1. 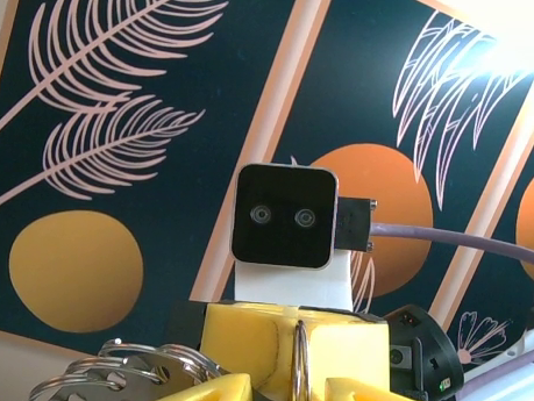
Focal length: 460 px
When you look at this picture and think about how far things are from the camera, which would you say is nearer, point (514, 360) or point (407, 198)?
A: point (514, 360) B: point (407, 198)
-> A: point (514, 360)
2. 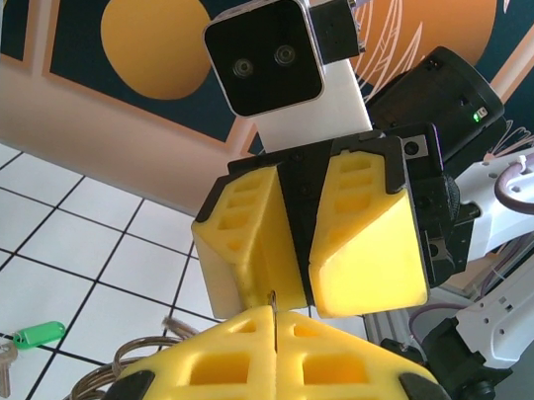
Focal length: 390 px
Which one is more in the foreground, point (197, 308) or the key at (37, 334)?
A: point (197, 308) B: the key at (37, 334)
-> B: the key at (37, 334)
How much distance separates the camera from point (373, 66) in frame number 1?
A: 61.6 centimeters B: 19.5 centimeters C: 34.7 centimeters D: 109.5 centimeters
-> A: 61.6 centimeters
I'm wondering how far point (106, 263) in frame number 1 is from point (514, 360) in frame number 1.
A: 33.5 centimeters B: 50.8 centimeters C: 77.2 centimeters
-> B: 50.8 centimeters
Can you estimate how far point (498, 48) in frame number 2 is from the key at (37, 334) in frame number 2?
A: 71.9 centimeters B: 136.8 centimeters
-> A: 71.9 centimeters
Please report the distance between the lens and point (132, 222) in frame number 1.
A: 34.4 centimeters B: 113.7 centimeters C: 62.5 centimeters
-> C: 62.5 centimeters
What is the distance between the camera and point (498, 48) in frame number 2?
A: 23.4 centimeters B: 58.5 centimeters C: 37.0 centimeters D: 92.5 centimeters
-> B: 58.5 centimeters
